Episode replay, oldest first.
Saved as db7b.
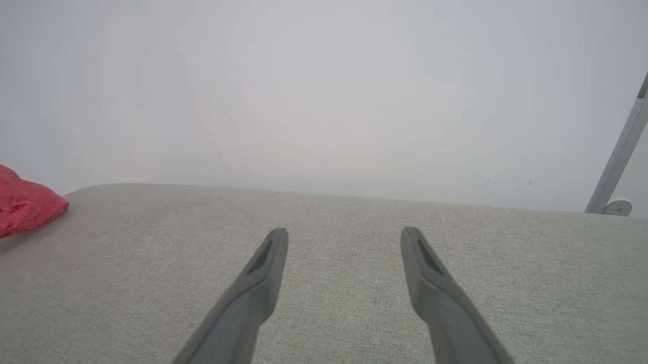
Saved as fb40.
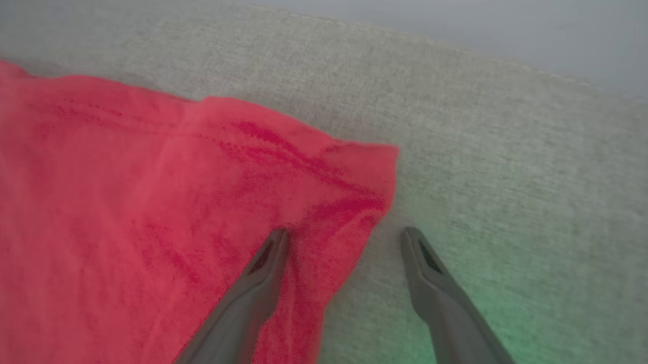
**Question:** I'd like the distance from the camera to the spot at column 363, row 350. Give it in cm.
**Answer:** Approximately 11.0 cm

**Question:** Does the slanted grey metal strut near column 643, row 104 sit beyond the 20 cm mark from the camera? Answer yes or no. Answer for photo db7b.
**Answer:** Yes

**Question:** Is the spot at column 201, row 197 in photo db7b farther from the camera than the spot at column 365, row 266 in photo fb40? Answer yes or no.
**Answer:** Yes

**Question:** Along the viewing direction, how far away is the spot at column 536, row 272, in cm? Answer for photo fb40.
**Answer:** Approximately 11.0 cm

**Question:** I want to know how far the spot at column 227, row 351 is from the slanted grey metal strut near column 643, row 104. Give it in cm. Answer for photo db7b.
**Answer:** Approximately 64.0 cm

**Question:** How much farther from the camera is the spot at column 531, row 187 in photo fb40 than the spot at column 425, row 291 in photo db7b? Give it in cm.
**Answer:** 4.3 cm

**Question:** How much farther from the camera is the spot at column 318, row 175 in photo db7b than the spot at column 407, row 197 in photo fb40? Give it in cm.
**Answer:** 44.2 cm

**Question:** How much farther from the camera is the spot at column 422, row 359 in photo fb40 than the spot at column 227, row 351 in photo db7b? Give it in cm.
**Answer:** 4.2 cm

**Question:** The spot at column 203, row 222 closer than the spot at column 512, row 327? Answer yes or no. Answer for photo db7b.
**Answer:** No

